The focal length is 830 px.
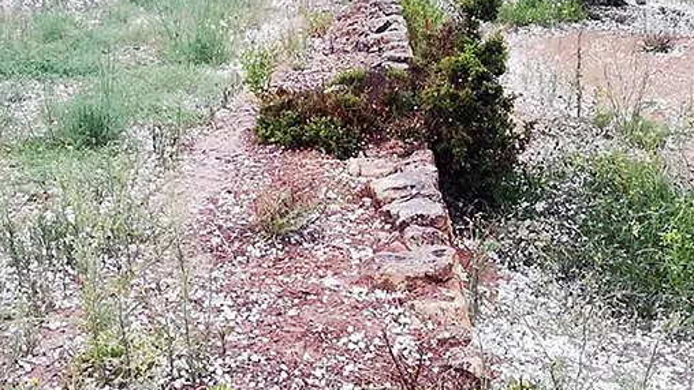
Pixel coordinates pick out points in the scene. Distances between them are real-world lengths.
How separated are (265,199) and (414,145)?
1213mm

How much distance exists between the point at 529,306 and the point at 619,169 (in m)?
1.41

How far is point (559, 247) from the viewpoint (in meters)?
4.77

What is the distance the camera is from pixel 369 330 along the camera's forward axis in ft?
11.2

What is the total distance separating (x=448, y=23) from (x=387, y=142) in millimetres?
1974

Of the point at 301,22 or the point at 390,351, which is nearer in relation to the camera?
the point at 390,351

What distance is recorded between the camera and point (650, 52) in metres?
9.81

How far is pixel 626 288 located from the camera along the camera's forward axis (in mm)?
4438

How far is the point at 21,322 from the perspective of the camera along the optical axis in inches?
135

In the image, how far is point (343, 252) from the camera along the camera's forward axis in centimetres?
408

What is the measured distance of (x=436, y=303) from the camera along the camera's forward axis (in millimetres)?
3590

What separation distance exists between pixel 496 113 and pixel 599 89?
2805mm

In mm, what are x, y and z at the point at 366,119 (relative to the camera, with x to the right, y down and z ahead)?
(131, -506, 5522)

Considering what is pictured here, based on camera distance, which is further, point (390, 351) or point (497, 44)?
point (497, 44)

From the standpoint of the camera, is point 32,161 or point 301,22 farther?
point 301,22

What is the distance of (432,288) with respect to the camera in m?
3.70

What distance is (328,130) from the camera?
539cm

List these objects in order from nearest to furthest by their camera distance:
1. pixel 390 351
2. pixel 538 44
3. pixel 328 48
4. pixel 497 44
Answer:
pixel 390 351 < pixel 497 44 < pixel 328 48 < pixel 538 44

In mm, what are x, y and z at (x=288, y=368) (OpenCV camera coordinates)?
(-222, 660, 3190)

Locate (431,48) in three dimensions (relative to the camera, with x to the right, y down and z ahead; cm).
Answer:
(62, -109, 614)

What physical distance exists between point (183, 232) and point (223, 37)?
3.94 metres

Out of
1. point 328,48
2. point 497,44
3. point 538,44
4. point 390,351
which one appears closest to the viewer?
point 390,351

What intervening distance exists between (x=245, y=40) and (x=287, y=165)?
3.32 meters
